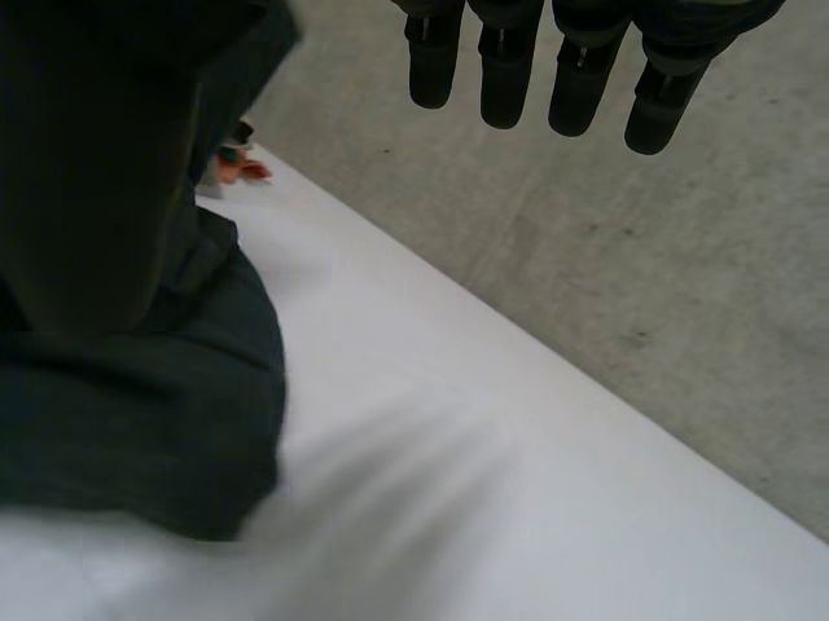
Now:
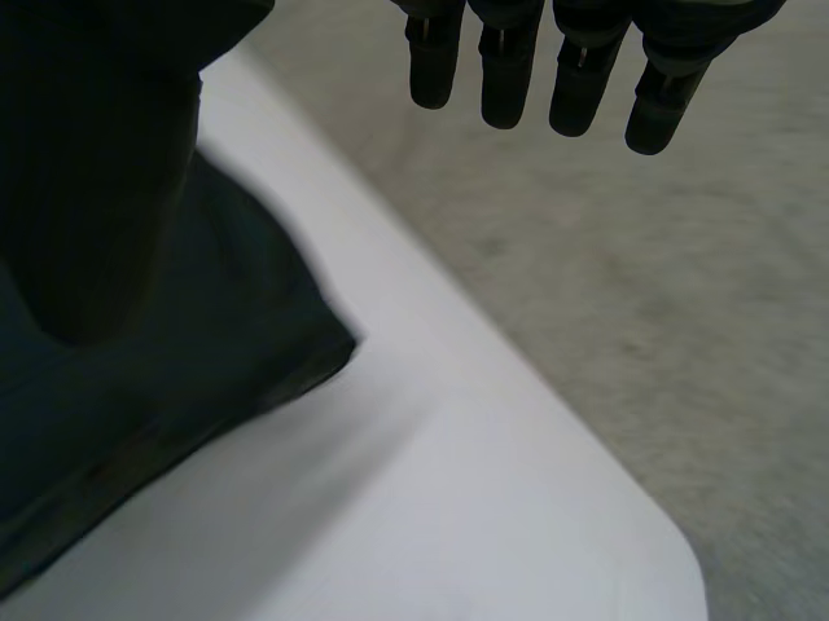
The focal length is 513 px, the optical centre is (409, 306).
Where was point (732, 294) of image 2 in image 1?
out of view
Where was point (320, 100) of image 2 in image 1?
[424, 227]
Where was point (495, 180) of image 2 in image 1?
[625, 270]
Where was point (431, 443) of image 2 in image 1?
[667, 587]
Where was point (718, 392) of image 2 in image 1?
out of view
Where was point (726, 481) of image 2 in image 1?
out of view
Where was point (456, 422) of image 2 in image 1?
[677, 553]
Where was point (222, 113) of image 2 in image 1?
[343, 258]
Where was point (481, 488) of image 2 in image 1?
out of view
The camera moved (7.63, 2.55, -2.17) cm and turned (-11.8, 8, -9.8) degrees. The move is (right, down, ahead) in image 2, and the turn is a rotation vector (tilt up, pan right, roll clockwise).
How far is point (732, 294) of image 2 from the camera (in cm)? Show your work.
In image 1: out of view, so can't triangulate
Depth ≈ 54.2 cm
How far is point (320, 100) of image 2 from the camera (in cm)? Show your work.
In image 1: (424, 227)
Lens distortion: small
With the camera's turn undone = (424, 227) rotated by (11.8, -8, 9.8) degrees = (375, 111)
Disparity in x = 375 - 320 = 55 px
Pixels from centre = 375 - 409 = -34 px
Depth = (focal length * move right - pixels from centre * move ahead) / disparity = (513 * 7.63 - (-34) * (-2.17)) / 55 = (3914.19 - 73.78) / 55 = 3840.41 / 55 = 69.8 cm
